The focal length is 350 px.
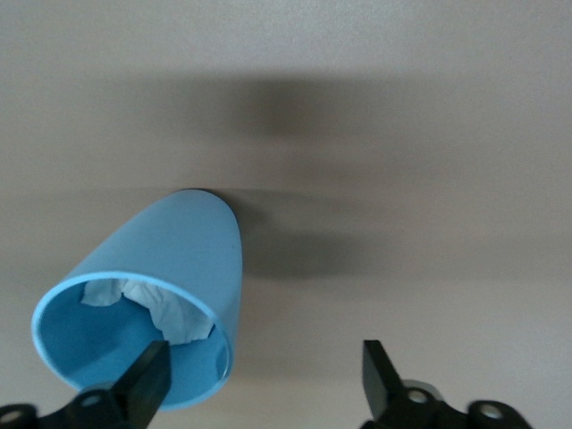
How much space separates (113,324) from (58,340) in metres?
0.03

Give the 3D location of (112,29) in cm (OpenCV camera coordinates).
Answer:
(-9.0, -9.6, 17.4)

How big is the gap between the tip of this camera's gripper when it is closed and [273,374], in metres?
0.15

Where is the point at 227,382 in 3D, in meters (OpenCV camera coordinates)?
(-0.054, 0.145, 0.303)

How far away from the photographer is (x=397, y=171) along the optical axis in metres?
0.21

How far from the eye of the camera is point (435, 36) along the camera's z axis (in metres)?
0.17

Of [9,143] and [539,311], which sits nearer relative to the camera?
[9,143]

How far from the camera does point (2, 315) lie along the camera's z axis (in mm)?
267

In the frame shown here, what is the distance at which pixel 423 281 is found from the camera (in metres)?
0.25

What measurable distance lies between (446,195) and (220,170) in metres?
0.14

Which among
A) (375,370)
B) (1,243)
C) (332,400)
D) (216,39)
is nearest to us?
(375,370)

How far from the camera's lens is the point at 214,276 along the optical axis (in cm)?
14.2

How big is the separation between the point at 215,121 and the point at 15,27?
10.7cm

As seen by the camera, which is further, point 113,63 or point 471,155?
point 471,155

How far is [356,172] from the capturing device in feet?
0.69

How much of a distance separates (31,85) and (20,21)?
30mm

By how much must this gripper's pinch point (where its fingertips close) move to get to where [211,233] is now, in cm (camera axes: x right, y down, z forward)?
(-2.7, -5.5, 0.5)

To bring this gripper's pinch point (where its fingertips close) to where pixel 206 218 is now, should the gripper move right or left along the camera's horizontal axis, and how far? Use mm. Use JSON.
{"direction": "left", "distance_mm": 33}

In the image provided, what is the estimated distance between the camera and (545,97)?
189 mm

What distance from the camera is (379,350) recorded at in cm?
13.7

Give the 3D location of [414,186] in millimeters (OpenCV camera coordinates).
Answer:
(78, -20, 214)

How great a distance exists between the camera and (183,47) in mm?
178

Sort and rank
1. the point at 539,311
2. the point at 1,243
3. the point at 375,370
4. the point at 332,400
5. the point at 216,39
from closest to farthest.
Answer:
1. the point at 375,370
2. the point at 216,39
3. the point at 1,243
4. the point at 539,311
5. the point at 332,400

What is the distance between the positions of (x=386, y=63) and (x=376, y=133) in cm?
3.7

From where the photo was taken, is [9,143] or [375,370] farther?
[9,143]

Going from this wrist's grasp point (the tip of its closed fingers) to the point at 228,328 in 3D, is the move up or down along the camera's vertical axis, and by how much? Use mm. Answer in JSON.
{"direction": "up", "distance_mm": 20}

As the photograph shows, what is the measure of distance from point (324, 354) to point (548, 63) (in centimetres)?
24.4
